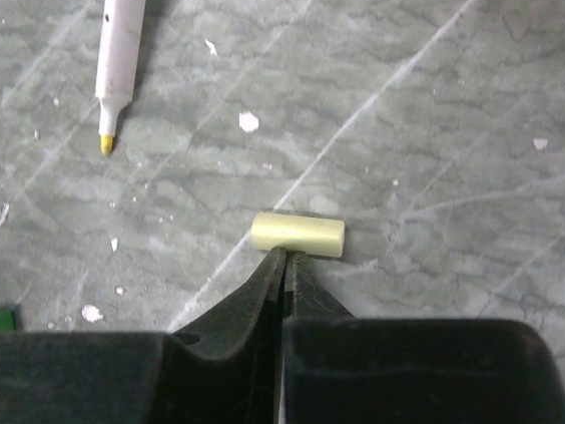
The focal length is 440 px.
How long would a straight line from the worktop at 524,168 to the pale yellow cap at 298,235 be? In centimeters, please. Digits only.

7.7

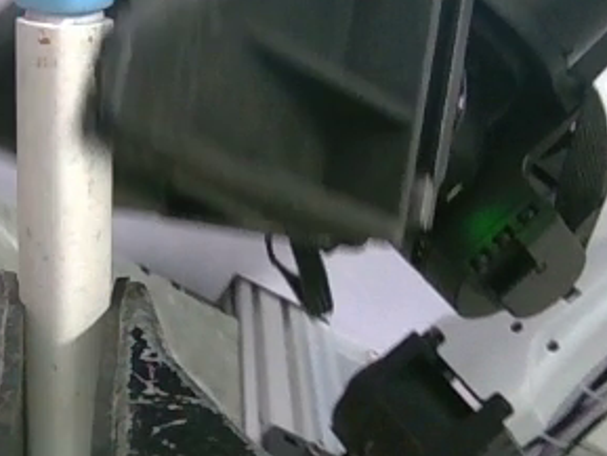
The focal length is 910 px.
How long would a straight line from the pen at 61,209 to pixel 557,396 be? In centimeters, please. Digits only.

40.2

